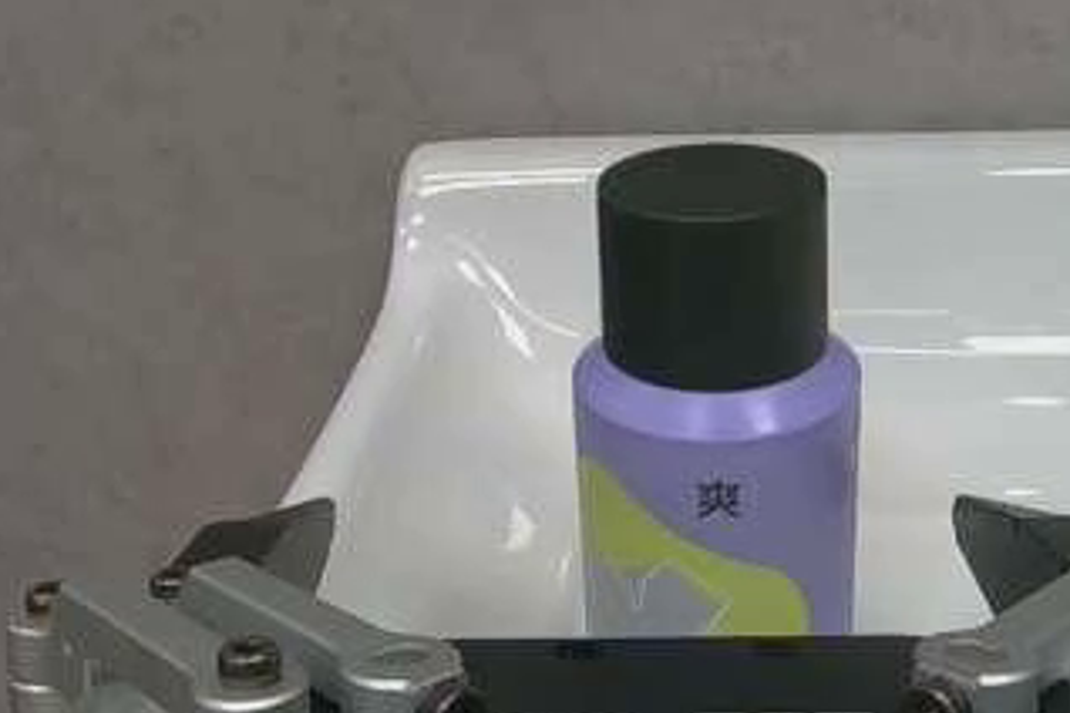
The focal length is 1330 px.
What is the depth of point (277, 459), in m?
0.444
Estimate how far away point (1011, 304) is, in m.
0.346
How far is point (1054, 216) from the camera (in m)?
0.351
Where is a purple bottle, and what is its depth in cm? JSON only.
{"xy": [718, 388], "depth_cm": 18.8}
